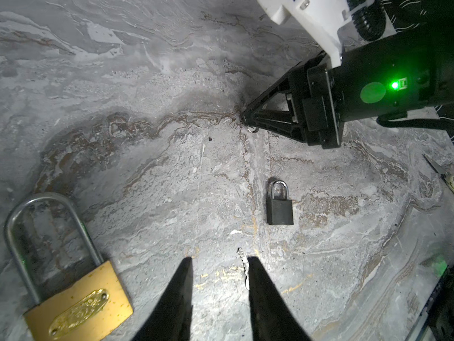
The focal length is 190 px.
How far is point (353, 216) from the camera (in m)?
0.284
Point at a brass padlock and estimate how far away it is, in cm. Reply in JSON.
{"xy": [84, 313], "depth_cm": 14.1}
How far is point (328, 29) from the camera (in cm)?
14.2
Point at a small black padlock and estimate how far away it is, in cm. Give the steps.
Location: (279, 203)
Endpoints: (266, 203), (291, 202)
Size in the image = √((291 - 266)² + (203 - 202)²) = 25 px
Actual size ≈ 3.2 cm
Distance from the camera = focal length × actual size / size in the image = 190 × 3.2 / 25 = 24.3 cm
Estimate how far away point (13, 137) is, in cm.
16.0
